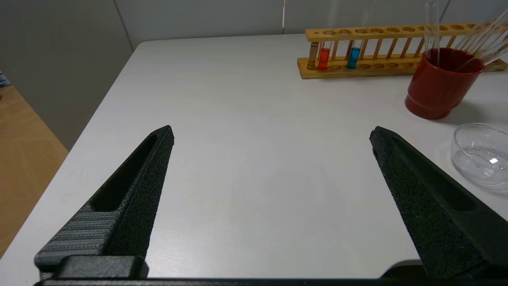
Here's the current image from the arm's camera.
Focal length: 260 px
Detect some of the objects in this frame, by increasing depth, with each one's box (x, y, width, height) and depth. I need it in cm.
- clear glass dish: [451, 123, 57, 63]; 36.9 cm
- glass test tube: [424, 0, 16, 67]; 37.3 cm
- red cup: [405, 48, 80, 71]; 38.7 cm
- glass test tube: [346, 0, 31, 69]; 48.9 cm
- glass test tube: [318, 0, 22, 70]; 49.0 cm
- wooden test tube rack: [298, 23, 210, 56]; 51.7 cm

